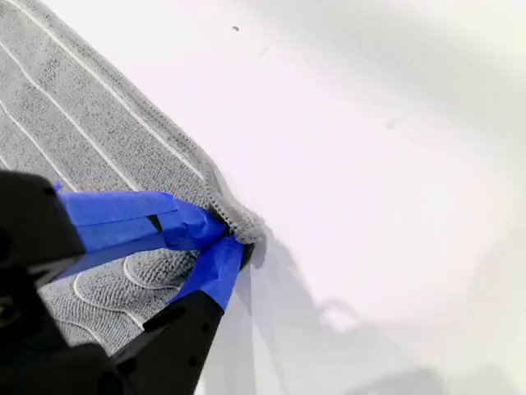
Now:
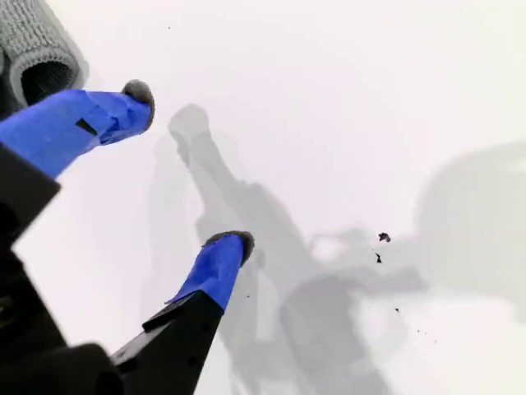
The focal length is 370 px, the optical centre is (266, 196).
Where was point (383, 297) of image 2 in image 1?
out of view
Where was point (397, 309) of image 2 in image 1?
out of view
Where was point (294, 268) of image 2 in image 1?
out of view
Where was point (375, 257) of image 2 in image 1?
out of view
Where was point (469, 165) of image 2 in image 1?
out of view
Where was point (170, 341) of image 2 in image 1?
on the gripper
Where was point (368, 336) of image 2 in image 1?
out of view
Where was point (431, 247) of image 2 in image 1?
out of view
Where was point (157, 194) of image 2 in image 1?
out of view
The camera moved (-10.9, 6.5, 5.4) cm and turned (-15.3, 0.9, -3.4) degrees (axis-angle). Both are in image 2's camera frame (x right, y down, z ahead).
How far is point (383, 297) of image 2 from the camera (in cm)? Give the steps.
In image 1: out of view, so can't triangulate
Estimated depth ≈ 14.5 cm
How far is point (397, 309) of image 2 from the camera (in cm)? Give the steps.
In image 1: out of view, so can't triangulate
Estimated depth ≈ 14.4 cm
